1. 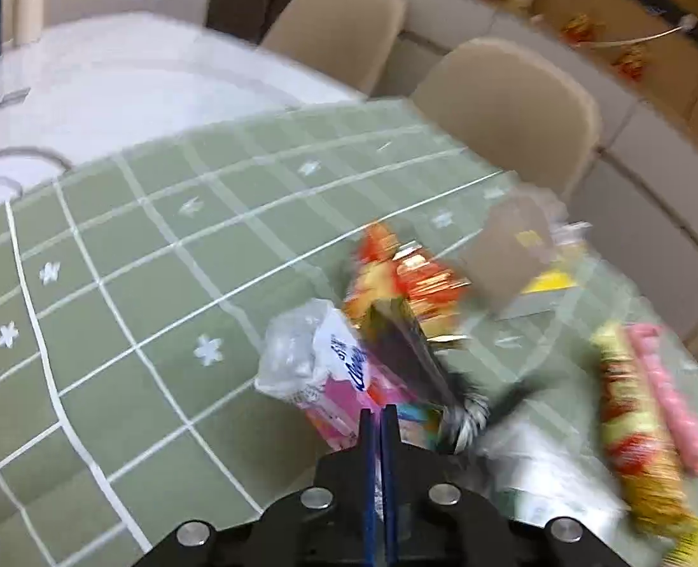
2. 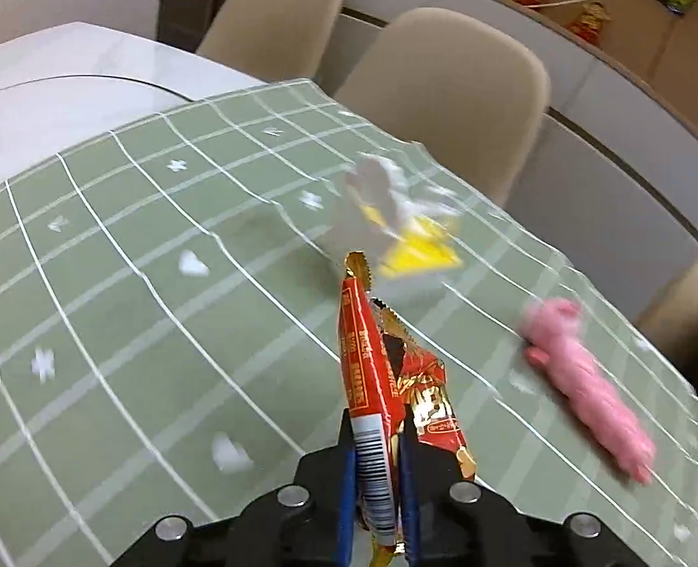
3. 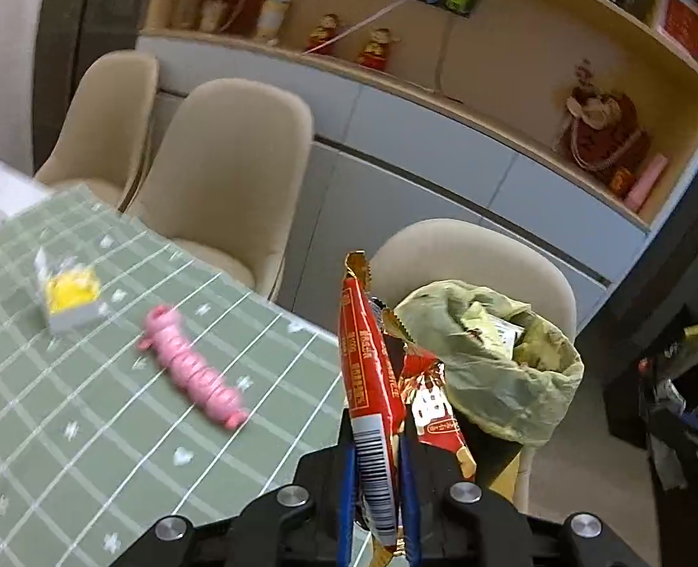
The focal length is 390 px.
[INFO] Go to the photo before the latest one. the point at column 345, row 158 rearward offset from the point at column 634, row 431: 0.14 m
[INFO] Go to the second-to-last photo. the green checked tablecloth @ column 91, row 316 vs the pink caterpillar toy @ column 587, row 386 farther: The pink caterpillar toy
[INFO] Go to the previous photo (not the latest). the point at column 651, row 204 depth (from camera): 0.72 m
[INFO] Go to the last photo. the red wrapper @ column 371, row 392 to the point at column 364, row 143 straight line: 0.97 m
